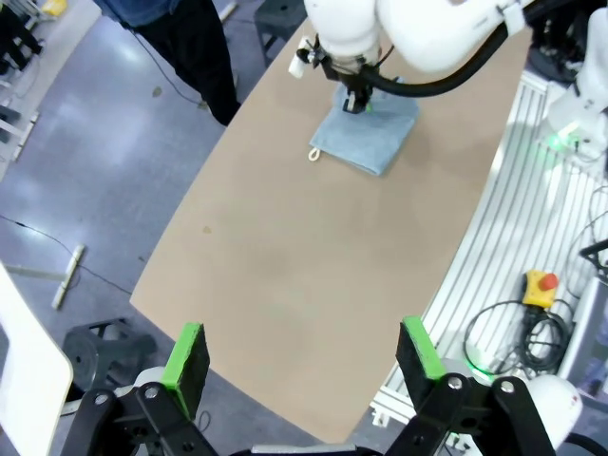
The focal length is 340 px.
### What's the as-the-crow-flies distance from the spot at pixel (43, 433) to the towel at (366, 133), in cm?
About 134.4 cm.

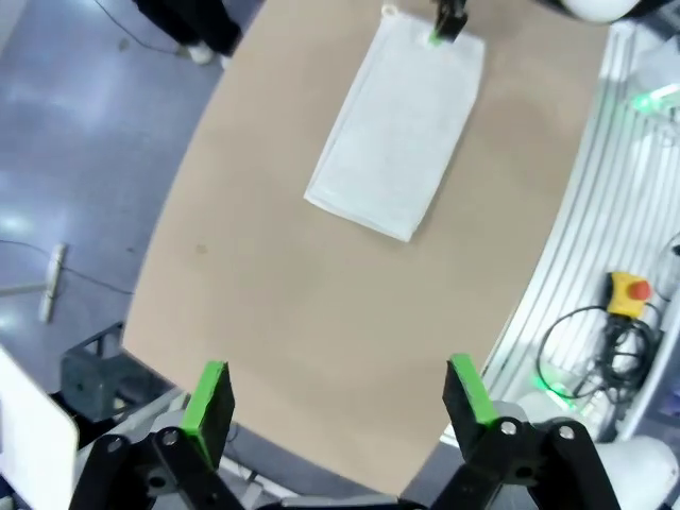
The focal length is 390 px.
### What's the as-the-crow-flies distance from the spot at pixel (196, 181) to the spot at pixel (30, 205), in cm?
About 195.4 cm.

